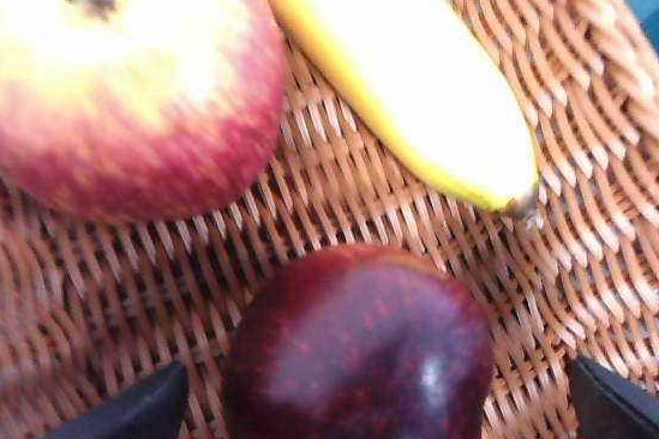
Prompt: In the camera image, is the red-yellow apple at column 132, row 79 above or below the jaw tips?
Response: In the camera image, the red-yellow apple at column 132, row 79 is above the jaw tips.

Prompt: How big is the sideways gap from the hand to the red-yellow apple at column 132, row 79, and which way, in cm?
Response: I'd say 4.8 cm left.

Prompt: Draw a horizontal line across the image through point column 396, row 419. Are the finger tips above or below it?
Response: The finger tips appear above point column 396, row 419 in the image.

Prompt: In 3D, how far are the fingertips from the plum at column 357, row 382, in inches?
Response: About 0.7 in from the plum at column 357, row 382.

